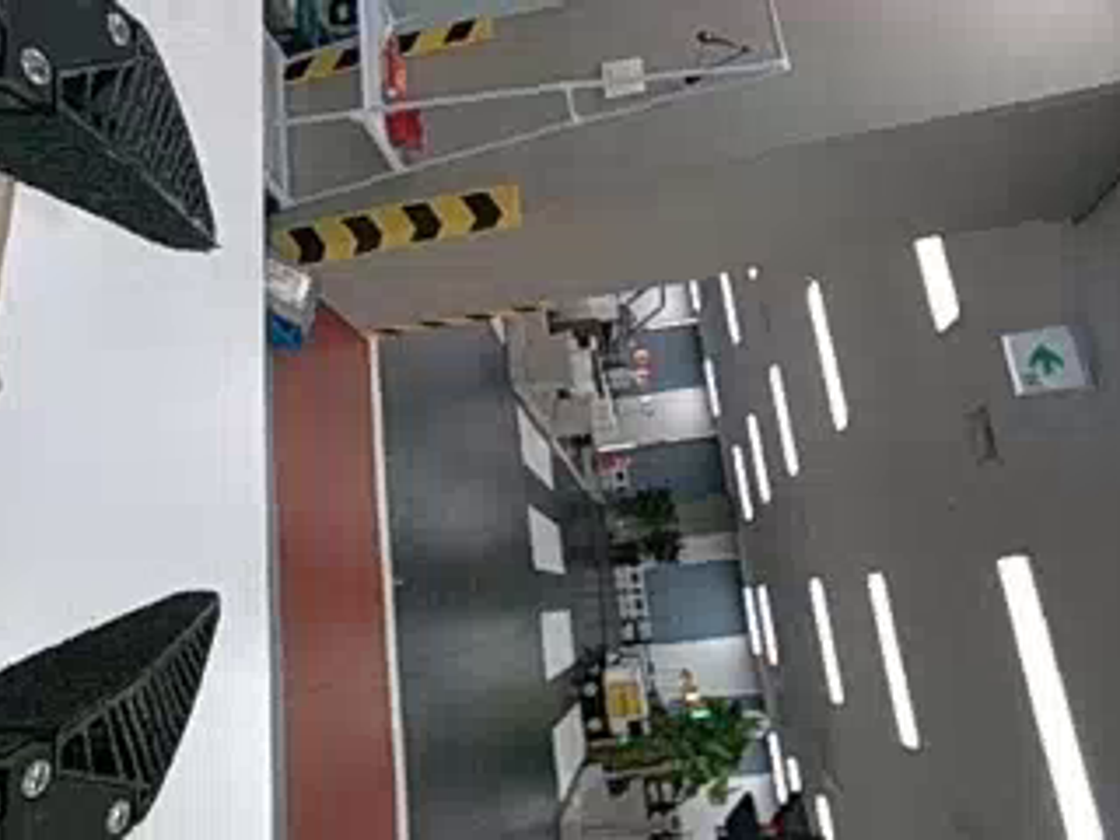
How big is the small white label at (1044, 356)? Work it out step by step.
Real size ≈ 23.3 cm
Endpoints: (1040, 329), (1051, 391)
Apparent size = √((1051 - 1040)² + (391 - 329)²) = 63 px
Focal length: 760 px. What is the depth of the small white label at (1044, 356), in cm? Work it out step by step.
Distance = focal length × real size / apparent size = 760 × 23.3 / 63 = 281.1 cm
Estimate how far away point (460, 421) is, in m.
4.935
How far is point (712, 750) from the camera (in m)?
8.434
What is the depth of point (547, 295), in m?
2.929
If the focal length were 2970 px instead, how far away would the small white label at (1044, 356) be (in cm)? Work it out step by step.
Distance = focal length × real size / apparent size = 2970 × 23.3 / 63 = 1098.4 cm
